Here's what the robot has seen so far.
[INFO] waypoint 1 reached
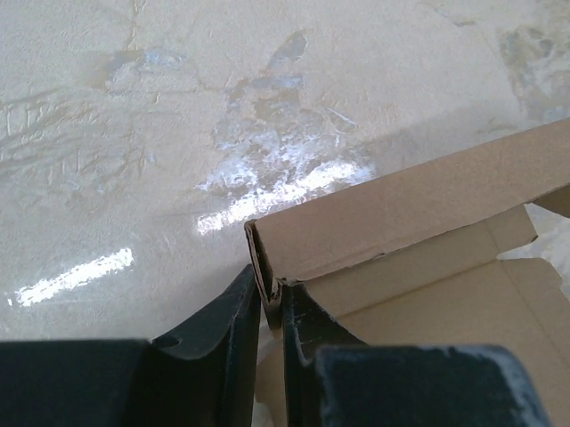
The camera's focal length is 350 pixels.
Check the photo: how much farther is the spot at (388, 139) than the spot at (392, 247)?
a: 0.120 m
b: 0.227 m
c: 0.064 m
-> a
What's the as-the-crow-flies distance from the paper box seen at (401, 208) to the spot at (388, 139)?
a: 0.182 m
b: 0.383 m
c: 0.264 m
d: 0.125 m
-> d
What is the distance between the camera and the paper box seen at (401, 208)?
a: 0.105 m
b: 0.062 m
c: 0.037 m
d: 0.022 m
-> a
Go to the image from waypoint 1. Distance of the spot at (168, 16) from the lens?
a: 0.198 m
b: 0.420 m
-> a
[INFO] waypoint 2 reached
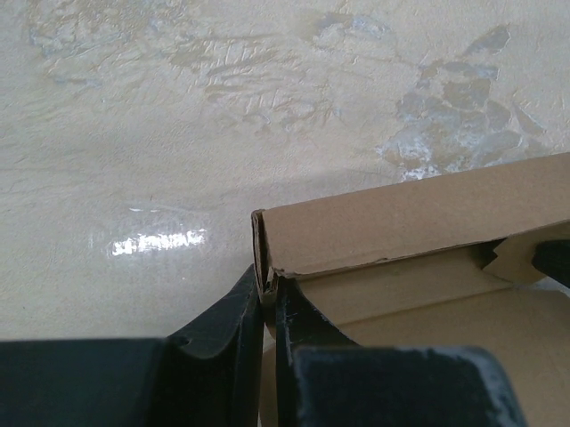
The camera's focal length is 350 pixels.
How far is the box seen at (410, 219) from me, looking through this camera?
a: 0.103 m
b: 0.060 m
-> a
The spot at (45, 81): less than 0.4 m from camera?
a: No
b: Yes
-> b
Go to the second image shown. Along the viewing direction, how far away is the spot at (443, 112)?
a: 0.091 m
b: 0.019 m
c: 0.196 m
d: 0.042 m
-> c
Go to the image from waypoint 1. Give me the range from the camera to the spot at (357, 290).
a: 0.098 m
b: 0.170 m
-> b
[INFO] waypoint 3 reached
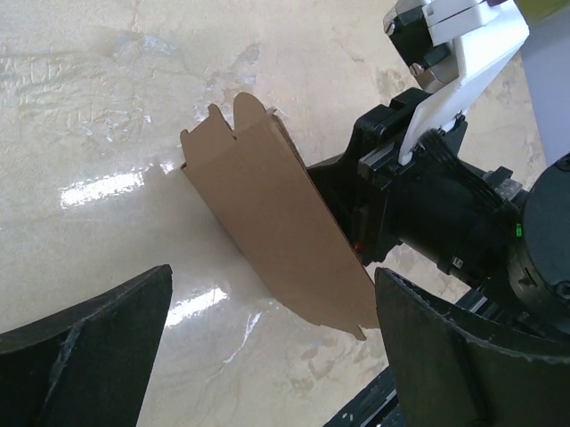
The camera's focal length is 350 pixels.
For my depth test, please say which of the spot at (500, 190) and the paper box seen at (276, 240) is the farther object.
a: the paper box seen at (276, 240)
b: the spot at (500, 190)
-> a
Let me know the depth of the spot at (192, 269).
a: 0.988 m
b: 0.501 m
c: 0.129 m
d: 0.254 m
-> d
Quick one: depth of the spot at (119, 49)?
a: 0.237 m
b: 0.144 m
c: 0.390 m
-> a
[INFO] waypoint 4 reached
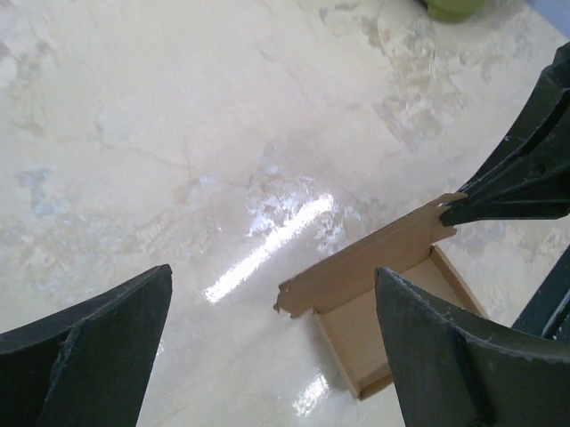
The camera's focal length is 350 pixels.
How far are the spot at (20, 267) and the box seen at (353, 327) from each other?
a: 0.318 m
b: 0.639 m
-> a
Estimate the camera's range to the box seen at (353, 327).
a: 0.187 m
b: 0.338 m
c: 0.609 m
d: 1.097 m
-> b
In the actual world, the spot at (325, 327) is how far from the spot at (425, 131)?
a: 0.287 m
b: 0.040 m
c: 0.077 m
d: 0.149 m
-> a
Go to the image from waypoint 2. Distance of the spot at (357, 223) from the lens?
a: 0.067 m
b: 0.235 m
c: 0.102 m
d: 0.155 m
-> c
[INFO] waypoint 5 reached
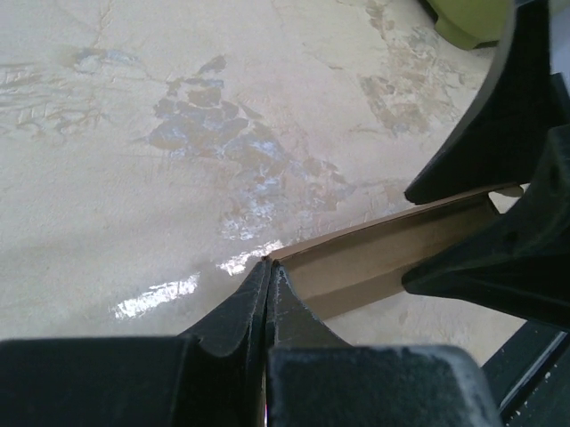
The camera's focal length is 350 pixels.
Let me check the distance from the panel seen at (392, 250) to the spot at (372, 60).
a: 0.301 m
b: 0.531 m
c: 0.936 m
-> a
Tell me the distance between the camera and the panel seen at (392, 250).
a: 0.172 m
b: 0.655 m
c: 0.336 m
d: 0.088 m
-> a
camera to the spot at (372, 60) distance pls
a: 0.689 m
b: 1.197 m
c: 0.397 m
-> c
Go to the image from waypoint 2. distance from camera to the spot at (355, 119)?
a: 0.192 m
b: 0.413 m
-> a
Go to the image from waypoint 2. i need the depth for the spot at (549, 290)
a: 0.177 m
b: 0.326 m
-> a
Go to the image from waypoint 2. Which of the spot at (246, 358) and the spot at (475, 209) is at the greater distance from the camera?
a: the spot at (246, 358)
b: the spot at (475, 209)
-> b
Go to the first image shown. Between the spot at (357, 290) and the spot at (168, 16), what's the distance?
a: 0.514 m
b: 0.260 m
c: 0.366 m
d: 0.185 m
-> d
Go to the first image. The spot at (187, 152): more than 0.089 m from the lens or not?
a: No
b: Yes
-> b
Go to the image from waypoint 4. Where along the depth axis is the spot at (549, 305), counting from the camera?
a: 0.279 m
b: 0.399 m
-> b
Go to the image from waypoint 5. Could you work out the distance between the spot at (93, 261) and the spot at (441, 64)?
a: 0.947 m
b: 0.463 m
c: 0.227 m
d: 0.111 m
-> b
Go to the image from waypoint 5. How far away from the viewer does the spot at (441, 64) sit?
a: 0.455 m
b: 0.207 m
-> a
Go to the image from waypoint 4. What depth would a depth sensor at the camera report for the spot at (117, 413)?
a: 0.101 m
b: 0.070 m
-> a
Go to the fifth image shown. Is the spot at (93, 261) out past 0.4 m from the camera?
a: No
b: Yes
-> a
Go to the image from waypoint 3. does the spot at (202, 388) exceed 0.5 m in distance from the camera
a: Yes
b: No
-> b
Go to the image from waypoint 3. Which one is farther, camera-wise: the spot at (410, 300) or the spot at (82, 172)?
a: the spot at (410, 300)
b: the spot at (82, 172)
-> b
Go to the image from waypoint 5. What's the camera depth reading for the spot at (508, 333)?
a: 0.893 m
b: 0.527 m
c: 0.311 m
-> c
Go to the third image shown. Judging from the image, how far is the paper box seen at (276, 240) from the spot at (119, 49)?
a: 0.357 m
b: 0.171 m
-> b
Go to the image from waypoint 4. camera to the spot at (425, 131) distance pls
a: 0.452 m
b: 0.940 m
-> a
